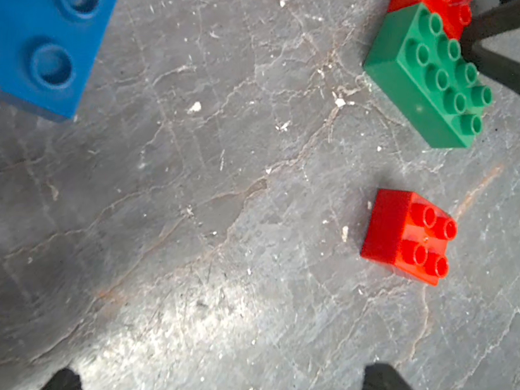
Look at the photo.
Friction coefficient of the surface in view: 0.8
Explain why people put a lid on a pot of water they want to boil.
A lid traps heat and steam, so the water boils sooner.
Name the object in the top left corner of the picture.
A blue toy brick
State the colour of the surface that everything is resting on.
The surface is mostly grey.
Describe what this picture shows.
Blue, green and red toy building bricks are on a worn grey surface with cracks and pale specks, and a dark object reaches in at the top right.
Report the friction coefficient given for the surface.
0.8
open gripper how much for the loose red brick seen at (406, 235)? A rough figure will do.
37 millimetres
